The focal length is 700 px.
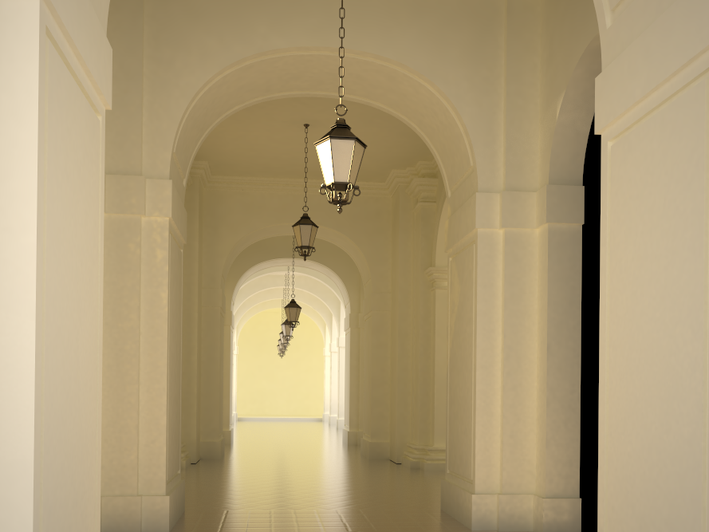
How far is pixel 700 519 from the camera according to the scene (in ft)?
12.5

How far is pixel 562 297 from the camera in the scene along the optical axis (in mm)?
8102

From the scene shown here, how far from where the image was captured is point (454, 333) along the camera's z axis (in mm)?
9276

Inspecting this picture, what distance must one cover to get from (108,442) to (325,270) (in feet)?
48.6

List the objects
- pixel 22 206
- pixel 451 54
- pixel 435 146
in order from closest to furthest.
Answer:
pixel 22 206 < pixel 451 54 < pixel 435 146

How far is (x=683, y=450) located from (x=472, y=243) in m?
4.98

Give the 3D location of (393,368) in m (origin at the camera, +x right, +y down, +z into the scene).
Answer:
(0.92, 2.39, 16.17)

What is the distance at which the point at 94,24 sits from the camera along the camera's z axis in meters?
4.69

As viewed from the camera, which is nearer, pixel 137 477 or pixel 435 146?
pixel 137 477

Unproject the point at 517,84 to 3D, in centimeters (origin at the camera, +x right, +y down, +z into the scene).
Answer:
(193, -210, 880)

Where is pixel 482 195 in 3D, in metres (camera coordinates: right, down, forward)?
(1.52, -0.82, 8.58)

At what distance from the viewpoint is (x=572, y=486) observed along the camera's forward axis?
7730 mm

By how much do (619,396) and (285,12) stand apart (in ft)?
19.7

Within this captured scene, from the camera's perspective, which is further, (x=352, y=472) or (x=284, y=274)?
(x=284, y=274)

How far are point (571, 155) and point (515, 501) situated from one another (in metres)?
4.03

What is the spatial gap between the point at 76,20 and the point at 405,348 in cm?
1225

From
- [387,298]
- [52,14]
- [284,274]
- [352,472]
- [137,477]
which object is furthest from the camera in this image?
[284,274]

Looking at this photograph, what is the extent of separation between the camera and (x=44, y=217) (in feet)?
12.0

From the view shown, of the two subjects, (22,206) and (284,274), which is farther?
(284,274)

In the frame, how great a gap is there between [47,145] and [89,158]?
87 cm

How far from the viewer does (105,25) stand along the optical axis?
515 cm

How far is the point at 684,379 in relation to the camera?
4.12 metres

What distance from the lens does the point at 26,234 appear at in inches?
138
